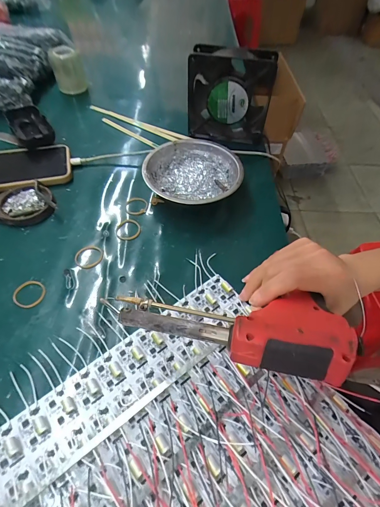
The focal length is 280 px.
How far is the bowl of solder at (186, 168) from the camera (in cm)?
37.7
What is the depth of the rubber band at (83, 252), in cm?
32.5
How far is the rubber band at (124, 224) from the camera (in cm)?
35.1
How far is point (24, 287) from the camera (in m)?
0.29
